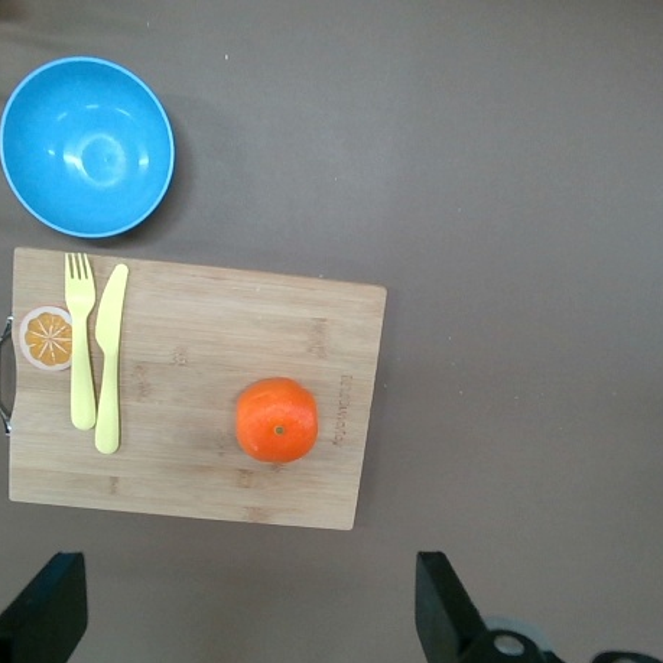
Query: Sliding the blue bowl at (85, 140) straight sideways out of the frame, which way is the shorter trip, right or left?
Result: left
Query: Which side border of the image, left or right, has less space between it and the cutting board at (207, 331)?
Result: left
